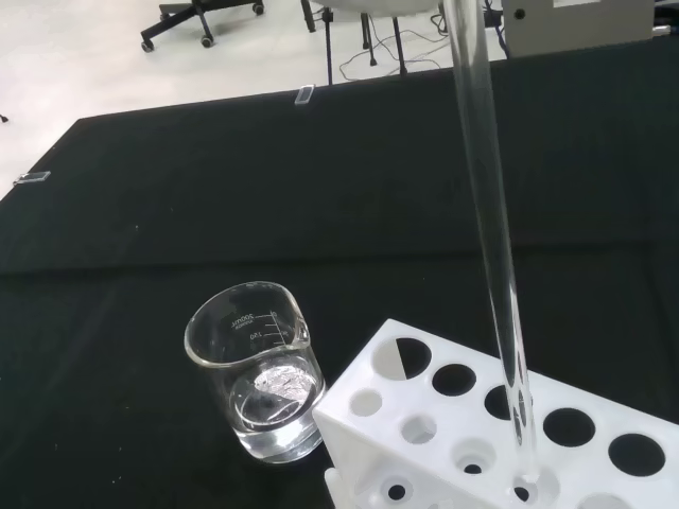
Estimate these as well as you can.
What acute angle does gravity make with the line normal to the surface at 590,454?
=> 2°.
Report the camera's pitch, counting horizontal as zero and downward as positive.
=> 38°.
